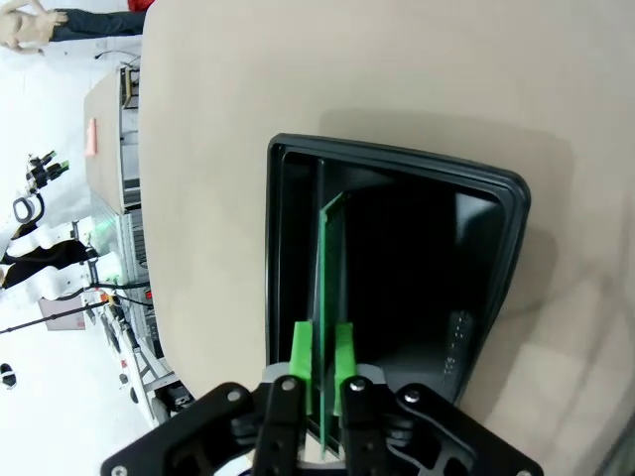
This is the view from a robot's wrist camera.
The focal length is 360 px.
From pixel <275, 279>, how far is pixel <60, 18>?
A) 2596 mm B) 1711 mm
A

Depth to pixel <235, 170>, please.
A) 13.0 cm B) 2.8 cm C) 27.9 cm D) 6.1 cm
C

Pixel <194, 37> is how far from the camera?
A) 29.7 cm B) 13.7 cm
A

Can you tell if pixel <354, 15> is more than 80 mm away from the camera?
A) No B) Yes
B

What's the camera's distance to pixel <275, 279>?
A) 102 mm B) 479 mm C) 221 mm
C

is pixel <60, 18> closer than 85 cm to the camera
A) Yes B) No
B

